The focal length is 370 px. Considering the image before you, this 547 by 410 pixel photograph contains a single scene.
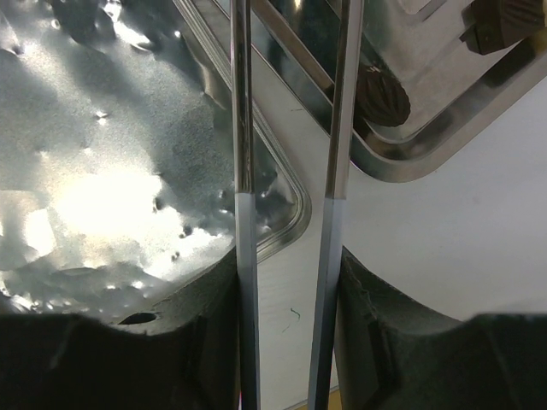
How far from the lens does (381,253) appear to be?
0.720ft

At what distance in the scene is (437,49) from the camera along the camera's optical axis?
182 mm

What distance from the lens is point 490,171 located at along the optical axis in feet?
0.68

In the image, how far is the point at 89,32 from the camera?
6.50 inches

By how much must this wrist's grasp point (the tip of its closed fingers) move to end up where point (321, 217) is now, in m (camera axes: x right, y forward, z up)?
(0.021, 0.058, 0.010)

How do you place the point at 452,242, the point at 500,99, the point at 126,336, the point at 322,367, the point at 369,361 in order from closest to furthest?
the point at 126,336 < the point at 369,361 < the point at 322,367 < the point at 500,99 < the point at 452,242

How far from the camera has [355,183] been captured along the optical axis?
0.20 meters

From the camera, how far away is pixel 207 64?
0.17 metres

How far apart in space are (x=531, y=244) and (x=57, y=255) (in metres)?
0.28

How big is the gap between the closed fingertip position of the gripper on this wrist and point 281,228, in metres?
0.06

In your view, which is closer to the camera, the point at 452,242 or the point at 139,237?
the point at 139,237

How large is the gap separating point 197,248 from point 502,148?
7.17 inches

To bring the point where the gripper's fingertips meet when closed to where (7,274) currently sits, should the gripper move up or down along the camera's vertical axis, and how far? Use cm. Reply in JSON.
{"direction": "down", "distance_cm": 1.9}

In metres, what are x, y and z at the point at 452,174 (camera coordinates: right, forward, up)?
(0.103, 0.207, 0.017)

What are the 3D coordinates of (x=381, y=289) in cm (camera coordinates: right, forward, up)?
(2.8, 9.3, -2.1)

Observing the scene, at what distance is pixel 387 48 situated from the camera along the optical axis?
180 millimetres

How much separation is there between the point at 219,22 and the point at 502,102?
5.81 inches

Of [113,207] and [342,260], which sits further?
[113,207]

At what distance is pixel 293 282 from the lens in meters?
0.22

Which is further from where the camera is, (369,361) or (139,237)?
(139,237)

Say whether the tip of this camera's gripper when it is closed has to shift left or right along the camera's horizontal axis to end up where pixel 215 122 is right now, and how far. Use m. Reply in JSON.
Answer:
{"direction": "left", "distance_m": 0.035}

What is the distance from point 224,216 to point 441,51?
0.14 metres

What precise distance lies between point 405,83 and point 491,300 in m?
0.16

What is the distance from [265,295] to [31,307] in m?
0.13

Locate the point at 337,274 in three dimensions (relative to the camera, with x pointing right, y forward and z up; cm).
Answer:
(1.9, 10.9, -2.1)

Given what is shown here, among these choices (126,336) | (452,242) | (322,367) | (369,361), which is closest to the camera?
(126,336)

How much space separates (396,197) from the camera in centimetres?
20.8
